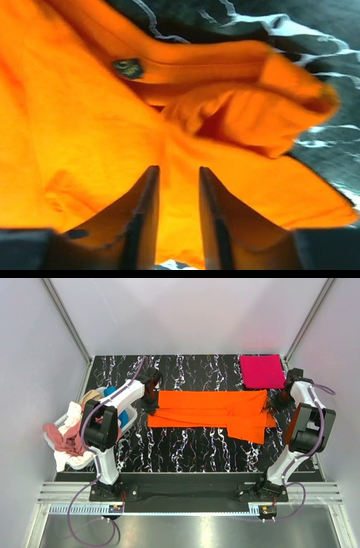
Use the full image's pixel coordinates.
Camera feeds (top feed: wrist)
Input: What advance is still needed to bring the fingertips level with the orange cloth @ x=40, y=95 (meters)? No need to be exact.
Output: about 0.06 m
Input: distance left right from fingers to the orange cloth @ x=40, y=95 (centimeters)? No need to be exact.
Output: left by 8 cm
